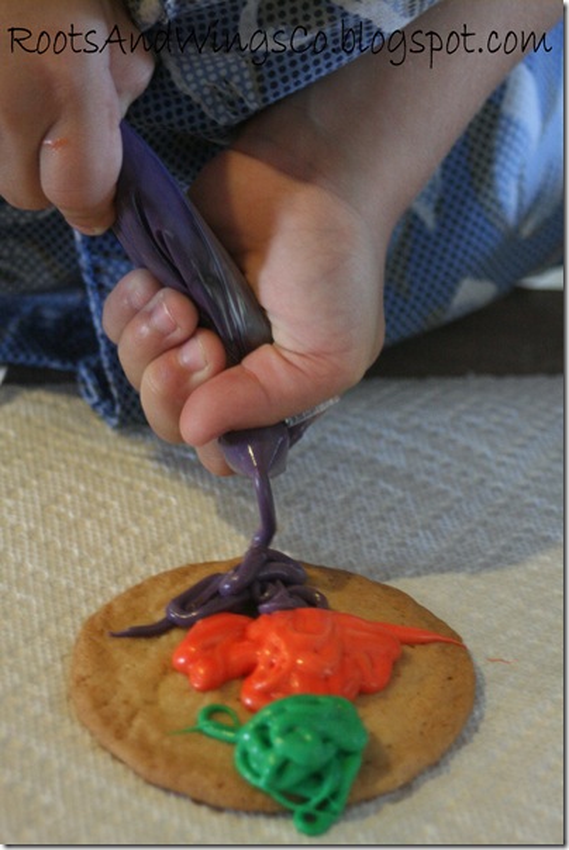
Measured from the camera, the farther of the surface at (172,249) and the swirl of green icing at (296,753) is the surface at (172,249).
The z-distance from the camera to the orange icing at (295,653) is 0.44 m.
Of the surface at (430,280) and the surface at (304,359), the more remote from the camera is the surface at (430,280).
The difference in camera distance, the surface at (31,290) minus the round sugar cookie at (171,702), is 0.14 m.
A string stretched from the surface at (430,280) to the orange icing at (295,653) would measure 0.20 m.
The round sugar cookie at (171,702) and the swirl of green icing at (296,753) sit about 0.04 m from each other.
